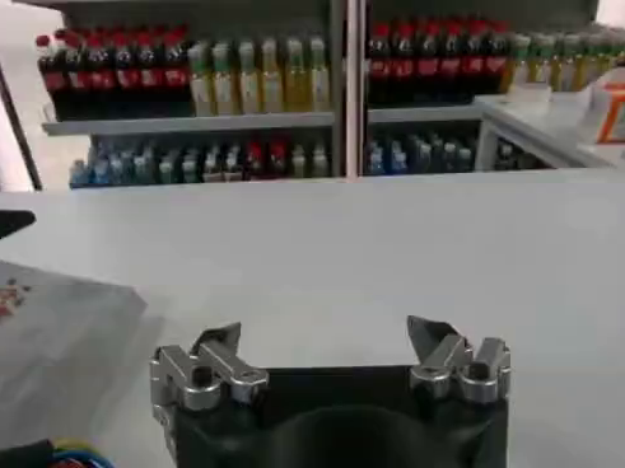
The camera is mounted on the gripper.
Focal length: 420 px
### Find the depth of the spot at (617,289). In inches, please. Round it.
15

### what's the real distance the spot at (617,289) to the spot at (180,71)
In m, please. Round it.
1.23

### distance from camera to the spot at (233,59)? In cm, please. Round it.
129

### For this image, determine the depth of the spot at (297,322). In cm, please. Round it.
34

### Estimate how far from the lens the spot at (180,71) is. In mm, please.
1262

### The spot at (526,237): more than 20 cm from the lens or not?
yes

